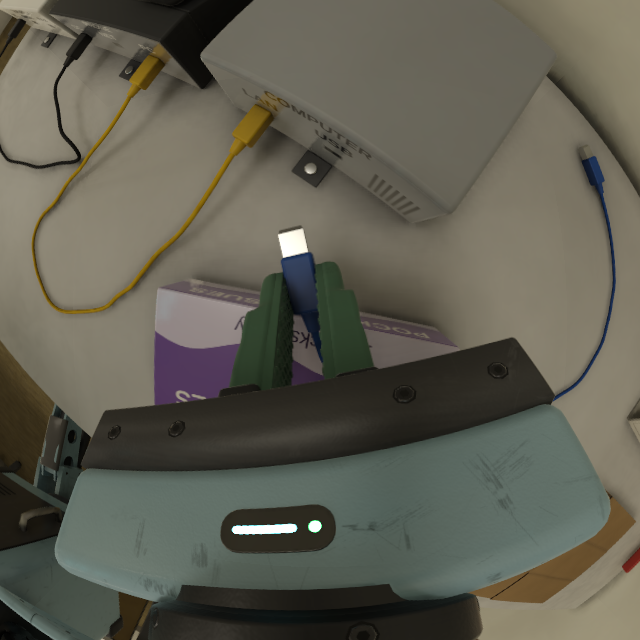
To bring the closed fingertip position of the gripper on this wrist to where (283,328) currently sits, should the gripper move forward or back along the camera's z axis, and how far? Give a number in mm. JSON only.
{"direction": "back", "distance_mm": 32}

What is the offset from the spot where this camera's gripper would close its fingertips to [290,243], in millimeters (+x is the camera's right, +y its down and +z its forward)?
(-6, -18, -10)

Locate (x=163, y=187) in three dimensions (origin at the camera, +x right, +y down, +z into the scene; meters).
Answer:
(-0.134, -0.113, 0.230)

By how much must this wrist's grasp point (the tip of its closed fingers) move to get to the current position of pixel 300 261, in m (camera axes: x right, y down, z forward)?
(-0.001, -0.010, -0.011)

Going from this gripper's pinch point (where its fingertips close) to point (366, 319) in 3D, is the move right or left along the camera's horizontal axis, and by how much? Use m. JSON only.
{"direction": "right", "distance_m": 0.041}

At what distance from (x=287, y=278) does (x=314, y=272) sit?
0.042ft

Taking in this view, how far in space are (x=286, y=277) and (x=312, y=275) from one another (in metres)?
0.012

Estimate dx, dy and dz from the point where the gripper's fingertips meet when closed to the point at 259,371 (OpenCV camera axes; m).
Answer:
(-0.011, 0.032, -0.059)

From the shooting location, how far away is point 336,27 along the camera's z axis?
12.6 cm

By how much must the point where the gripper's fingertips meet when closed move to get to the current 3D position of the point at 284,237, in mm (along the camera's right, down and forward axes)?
(-9, -21, -11)

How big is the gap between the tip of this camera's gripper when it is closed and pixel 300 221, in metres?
0.103

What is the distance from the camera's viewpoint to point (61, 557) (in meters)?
0.036

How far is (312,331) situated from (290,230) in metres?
0.049

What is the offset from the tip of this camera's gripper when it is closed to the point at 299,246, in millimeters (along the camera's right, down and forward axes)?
(-2, -17, -10)

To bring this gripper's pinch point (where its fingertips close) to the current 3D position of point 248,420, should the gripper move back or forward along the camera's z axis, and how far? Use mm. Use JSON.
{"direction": "back", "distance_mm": 89}

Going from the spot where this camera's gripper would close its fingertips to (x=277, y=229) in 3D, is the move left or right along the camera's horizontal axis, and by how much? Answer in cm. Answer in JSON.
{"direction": "left", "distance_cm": 2.6}

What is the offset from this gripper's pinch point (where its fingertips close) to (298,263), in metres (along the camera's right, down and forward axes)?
(-0.002, -0.009, -0.011)

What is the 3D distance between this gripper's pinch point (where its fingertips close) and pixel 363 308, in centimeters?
10.7

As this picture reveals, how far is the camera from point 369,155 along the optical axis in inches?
5.93

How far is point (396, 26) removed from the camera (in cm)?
12.4
